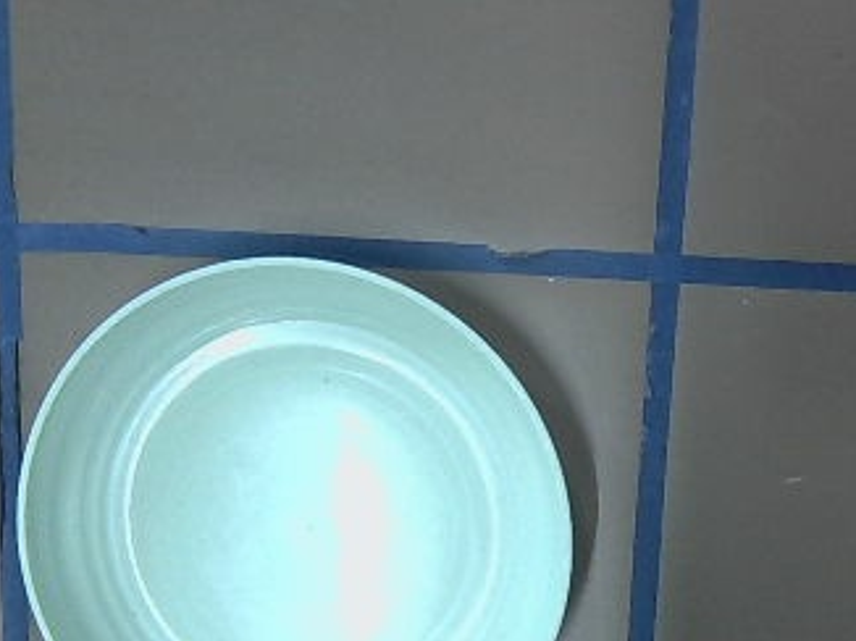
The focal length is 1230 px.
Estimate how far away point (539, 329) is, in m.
0.436
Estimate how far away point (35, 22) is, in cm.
42.5
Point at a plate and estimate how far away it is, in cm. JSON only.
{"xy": [295, 529], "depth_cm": 44.8}
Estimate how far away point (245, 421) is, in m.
0.441
